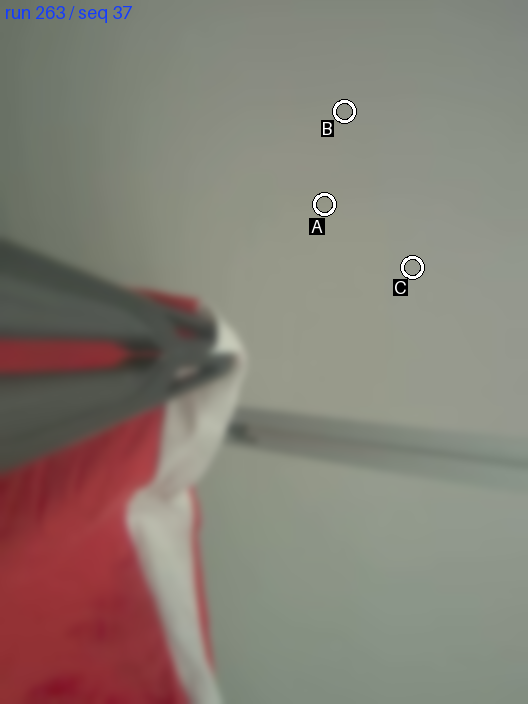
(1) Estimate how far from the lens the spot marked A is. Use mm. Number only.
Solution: 367
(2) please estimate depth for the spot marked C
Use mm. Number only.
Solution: 364
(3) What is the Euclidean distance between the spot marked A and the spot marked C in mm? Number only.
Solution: 108
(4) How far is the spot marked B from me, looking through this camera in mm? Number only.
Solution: 332
